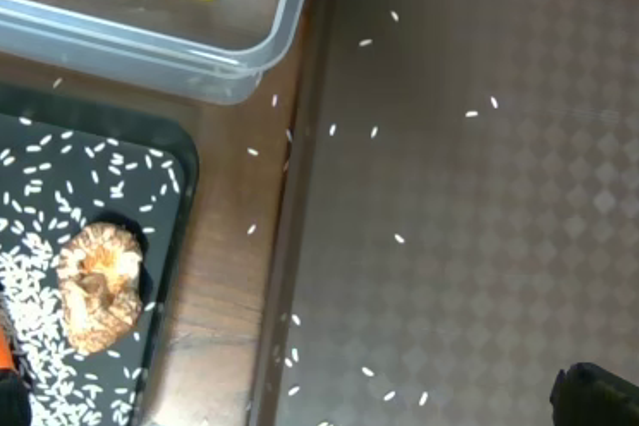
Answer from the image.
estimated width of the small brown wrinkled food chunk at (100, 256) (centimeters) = 3.7
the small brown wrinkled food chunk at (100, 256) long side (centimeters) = 6.2
